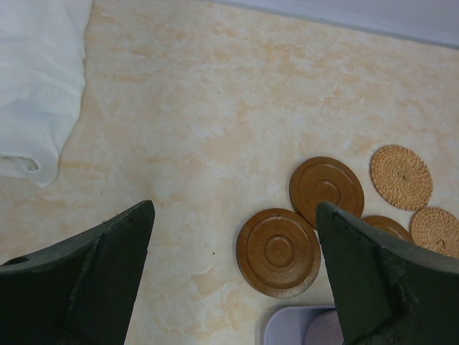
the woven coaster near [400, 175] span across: 4 inches
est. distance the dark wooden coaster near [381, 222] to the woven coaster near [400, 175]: 4 inches
